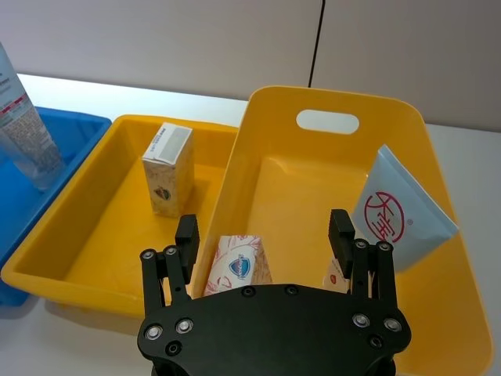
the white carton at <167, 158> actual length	0.112 m
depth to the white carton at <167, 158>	0.315 m
